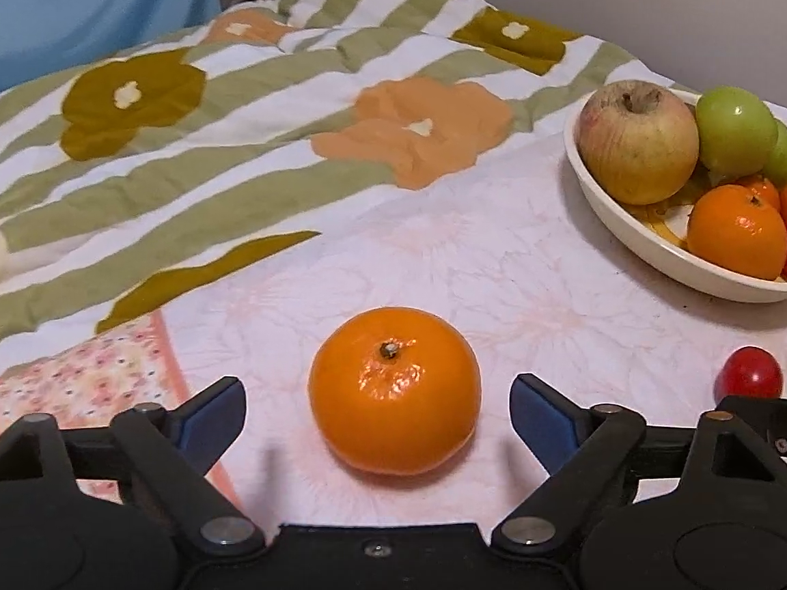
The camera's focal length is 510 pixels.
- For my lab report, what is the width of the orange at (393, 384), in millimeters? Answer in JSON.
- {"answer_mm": 58}
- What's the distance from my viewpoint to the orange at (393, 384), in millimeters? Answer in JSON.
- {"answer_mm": 156}
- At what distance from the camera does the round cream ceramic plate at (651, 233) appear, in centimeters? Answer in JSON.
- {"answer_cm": 21.1}
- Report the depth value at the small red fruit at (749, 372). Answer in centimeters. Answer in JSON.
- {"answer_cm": 16.8}
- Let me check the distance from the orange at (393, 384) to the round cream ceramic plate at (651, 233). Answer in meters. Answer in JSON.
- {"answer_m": 0.143}
